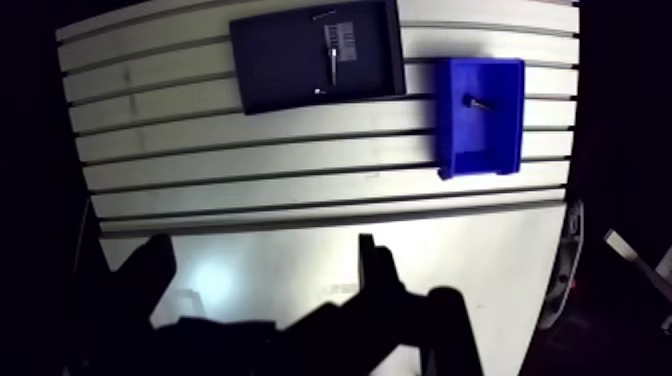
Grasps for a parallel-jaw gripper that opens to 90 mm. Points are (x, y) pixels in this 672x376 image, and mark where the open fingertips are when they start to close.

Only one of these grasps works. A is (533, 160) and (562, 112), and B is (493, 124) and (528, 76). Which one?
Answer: B

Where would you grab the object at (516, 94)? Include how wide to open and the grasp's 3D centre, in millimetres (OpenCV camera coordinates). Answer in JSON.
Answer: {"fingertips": [[427, 88], [461, 93]], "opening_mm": 46, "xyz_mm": [142, -135, 454]}

